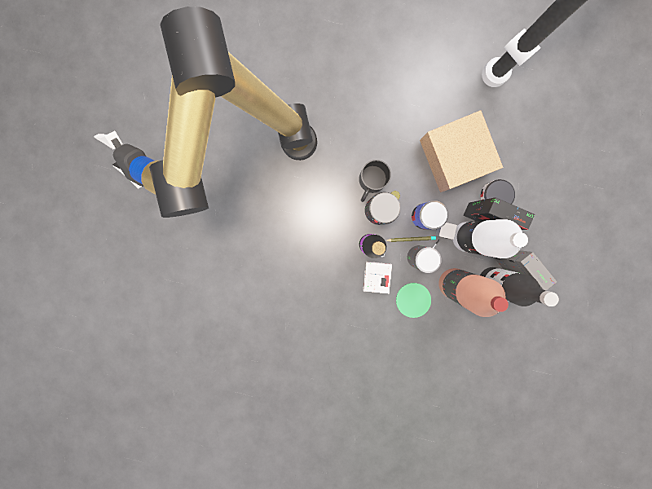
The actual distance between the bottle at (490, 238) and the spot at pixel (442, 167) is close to twenty-four centimetres.
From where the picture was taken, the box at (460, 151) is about one hundred centimetres away.
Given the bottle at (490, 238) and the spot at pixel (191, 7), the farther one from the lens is the bottle at (490, 238).
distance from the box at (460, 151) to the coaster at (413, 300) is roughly forty-three centimetres
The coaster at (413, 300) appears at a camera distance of one hundred eleven centimetres.
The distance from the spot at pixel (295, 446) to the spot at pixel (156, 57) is one hundred nineteen centimetres.
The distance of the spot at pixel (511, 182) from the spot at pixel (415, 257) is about thirty-seven centimetres.
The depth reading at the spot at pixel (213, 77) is forty-nine centimetres.
